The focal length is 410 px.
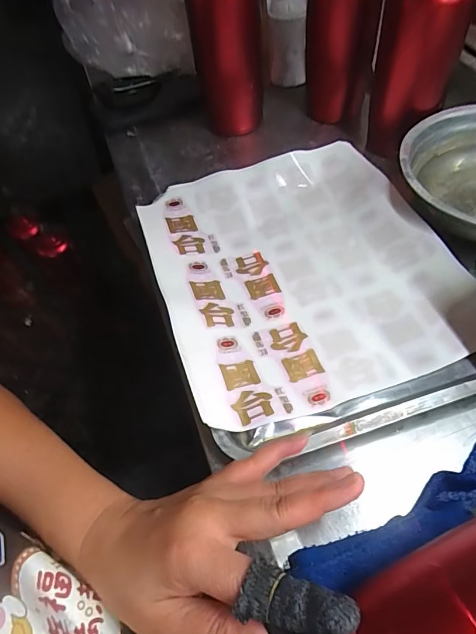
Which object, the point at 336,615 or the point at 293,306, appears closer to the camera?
the point at 336,615

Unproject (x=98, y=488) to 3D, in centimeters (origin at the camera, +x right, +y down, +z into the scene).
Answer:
(-9.2, 11.5, 26.3)

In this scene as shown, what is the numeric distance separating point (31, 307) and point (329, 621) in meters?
0.959

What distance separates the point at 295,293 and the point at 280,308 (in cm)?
2.3

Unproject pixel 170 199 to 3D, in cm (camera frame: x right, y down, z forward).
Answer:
(-7.5, -13.0, 48.4)

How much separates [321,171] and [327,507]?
39.7cm

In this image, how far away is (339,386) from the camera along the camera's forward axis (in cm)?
32.8

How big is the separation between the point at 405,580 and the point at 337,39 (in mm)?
588

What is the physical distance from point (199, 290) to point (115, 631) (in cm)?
27.8

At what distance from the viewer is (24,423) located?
31.0 centimetres

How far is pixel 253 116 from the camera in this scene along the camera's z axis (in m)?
0.608

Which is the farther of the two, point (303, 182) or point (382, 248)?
point (303, 182)

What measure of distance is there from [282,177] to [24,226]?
0.694 meters

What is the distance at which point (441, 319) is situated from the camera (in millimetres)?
356

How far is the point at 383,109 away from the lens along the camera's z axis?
50.7 centimetres

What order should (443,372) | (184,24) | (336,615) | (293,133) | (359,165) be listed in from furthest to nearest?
(184,24), (293,133), (359,165), (443,372), (336,615)

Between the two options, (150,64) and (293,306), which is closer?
(293,306)

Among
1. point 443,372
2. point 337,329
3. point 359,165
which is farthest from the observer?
point 359,165

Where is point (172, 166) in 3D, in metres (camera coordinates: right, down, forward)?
(-0.085, -0.197, 0.577)

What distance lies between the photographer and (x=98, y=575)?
0.225 metres

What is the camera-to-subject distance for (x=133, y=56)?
67.0 centimetres

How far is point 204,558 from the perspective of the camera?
0.193 metres

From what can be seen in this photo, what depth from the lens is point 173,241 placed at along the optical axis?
0.442 metres
